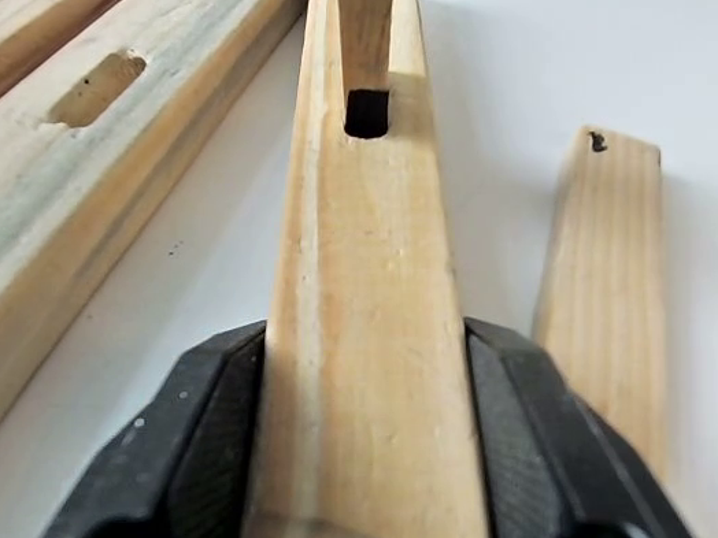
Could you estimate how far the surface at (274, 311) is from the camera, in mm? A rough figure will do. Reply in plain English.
Looks like 84 millimeters.

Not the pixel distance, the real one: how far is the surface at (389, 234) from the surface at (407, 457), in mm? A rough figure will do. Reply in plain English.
Around 47 millimeters.

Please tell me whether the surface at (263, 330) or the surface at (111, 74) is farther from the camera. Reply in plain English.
My answer is the surface at (111, 74).

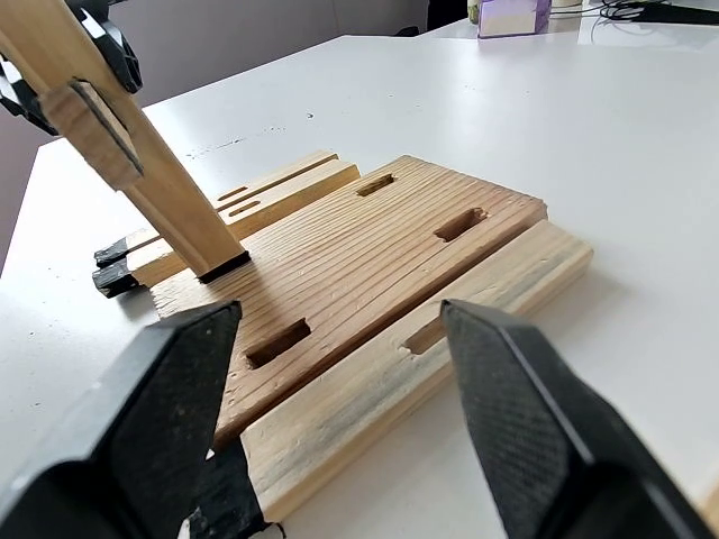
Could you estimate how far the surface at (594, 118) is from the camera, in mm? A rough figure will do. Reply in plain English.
Looks like 311 millimeters.

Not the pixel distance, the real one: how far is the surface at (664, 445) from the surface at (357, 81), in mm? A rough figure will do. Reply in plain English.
Around 585 millimeters.

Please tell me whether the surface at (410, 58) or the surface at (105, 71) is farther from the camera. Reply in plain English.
My answer is the surface at (410, 58).

